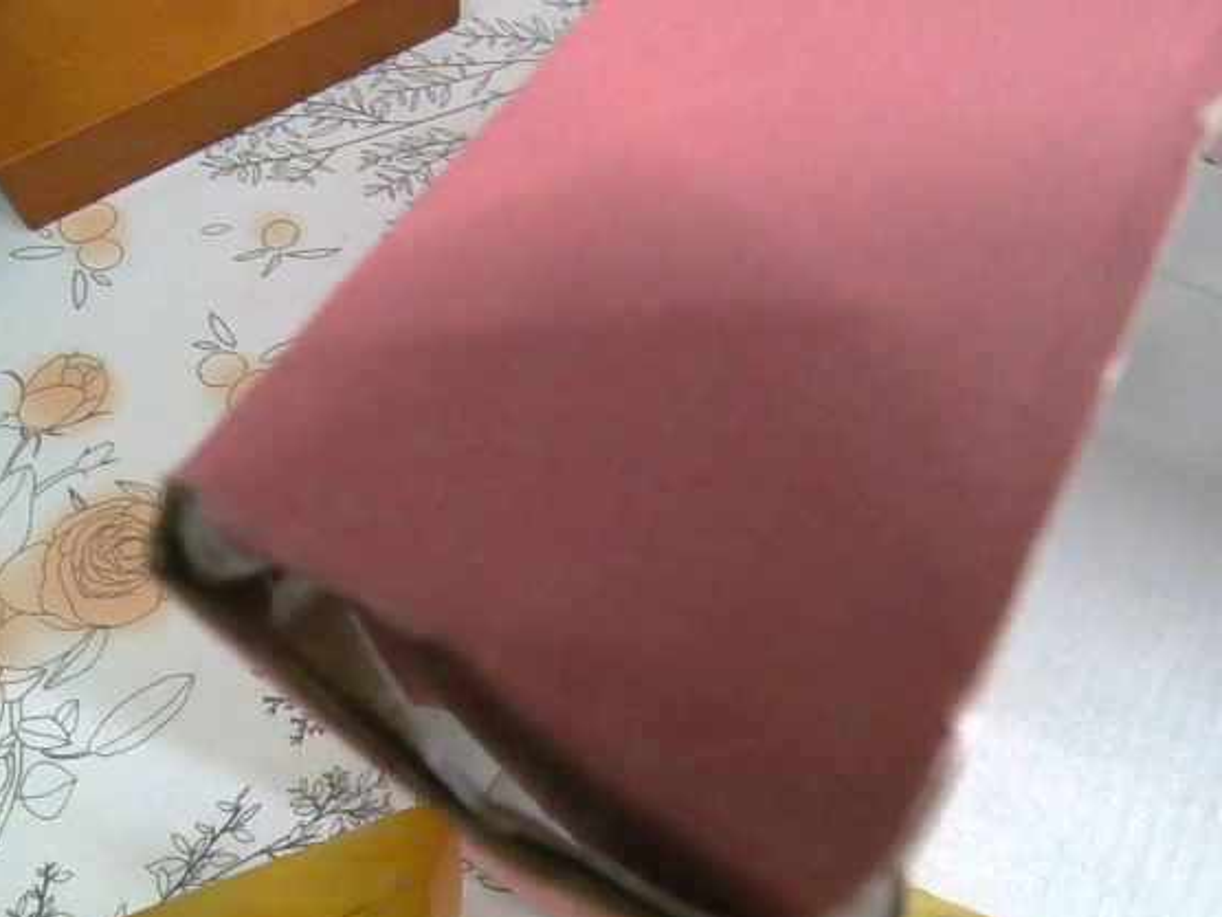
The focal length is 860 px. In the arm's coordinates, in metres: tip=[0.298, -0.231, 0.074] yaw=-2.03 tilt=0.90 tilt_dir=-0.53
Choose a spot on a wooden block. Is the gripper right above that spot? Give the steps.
Wooden block: pixel (75, 97)
Going straight down, the gripper lands at: (515, 877)
Error right in the image ≈ -0.095 m
Error up in the image ≈ 0.154 m
Image right, in the arm's axes = (cos(yaw), sin(yaw)) = (cos(-2.03), sin(-2.03)) = (-0.443, -0.896)
Image up, in the arm's axes = (-sin(yaw), cos(yaw)) = (0.896, -0.443)
Move = error right * image right + error up * image up = -0.095 * (-0.443, -0.896) + 0.154 * (0.896, -0.443) = (0.180, 0.017) m
Target = tip + move = (0.298, -0.231) + (0.180, 0.017) = (0.478, -0.214) m
Distance to move = sqrt(0.180^2 + 0.017^2) = 0.181 m
Lined up (within 0.02 m)? 0.181 >= 0.02, so no
